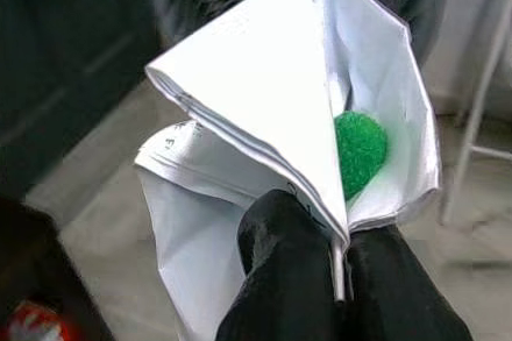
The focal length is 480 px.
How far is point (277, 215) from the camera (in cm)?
8.1
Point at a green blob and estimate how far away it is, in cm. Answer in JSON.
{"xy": [360, 135], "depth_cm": 10.1}
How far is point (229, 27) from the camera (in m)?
0.11
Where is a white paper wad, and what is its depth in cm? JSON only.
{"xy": [311, 48], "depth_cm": 10.0}
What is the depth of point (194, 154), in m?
0.11
